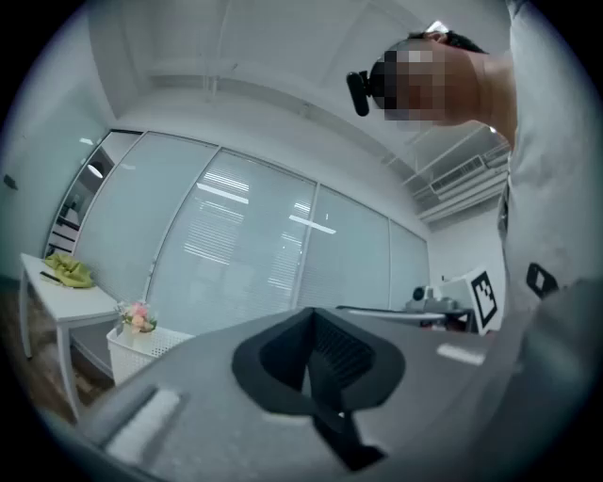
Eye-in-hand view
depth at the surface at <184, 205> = 3.2 ft
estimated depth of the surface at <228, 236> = 3.4 ft
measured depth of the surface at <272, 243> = 3.8 ft
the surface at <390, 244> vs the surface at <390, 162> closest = the surface at <390, 244>
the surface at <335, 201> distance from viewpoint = 5.0 ft
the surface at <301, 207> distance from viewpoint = 4.5 ft
